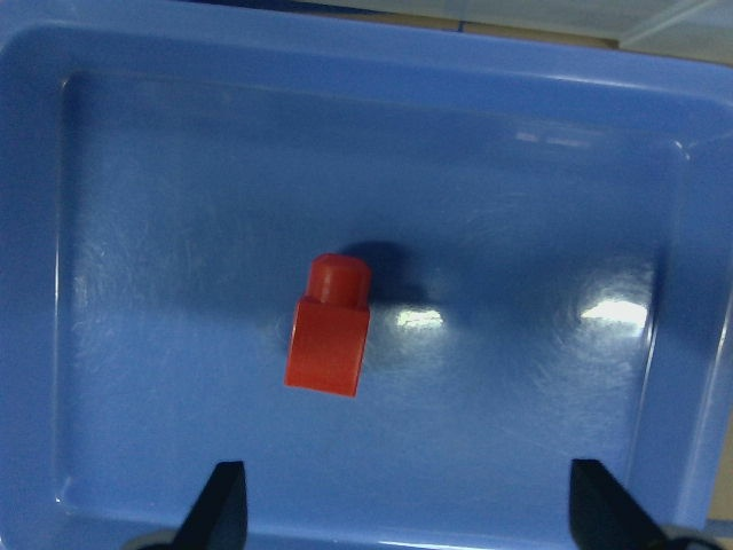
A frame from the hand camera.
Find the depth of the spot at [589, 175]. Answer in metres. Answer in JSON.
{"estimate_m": 0.242}
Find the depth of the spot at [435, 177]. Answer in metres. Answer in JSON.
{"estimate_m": 0.242}
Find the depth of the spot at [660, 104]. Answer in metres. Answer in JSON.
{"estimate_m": 0.211}
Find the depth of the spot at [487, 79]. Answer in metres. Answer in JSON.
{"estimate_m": 0.208}
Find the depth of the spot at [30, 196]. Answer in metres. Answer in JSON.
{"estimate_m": 0.233}
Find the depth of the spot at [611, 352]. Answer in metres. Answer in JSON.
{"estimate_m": 0.255}
